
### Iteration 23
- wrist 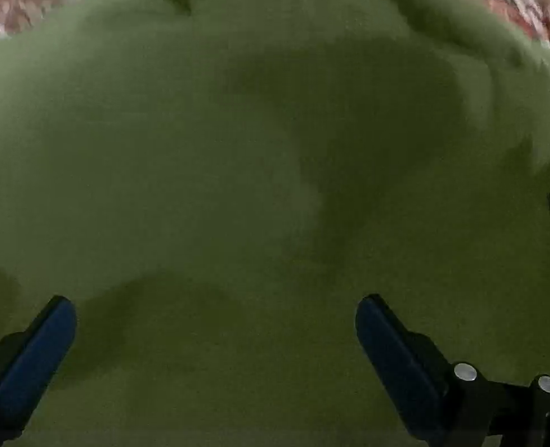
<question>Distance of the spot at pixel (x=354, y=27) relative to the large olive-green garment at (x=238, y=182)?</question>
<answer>About 12.6 cm.</answer>

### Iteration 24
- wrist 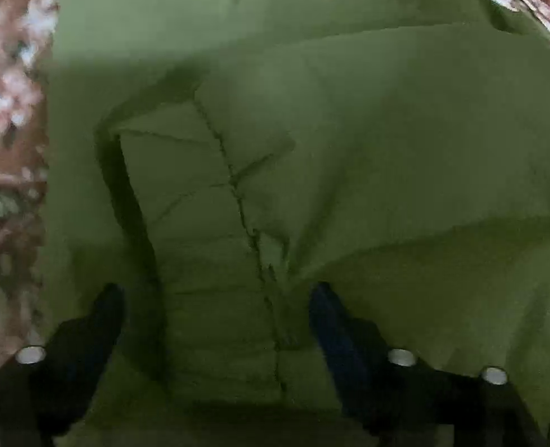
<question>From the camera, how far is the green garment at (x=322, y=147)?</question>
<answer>About 15.2 cm.</answer>
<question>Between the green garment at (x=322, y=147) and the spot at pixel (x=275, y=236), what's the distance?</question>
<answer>About 4.9 cm.</answer>
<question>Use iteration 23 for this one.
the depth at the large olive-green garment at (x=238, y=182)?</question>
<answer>About 15.9 cm.</answer>
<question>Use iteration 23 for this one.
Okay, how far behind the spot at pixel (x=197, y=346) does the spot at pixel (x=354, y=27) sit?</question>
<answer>About 5.0 cm.</answer>
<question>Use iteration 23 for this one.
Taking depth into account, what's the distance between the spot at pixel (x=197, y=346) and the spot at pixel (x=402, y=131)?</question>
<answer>About 15.1 cm.</answer>
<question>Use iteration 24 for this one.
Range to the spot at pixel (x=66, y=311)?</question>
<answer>About 11.3 cm.</answer>
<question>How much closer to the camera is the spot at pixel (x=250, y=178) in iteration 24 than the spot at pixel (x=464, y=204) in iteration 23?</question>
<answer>5.1 cm.</answer>
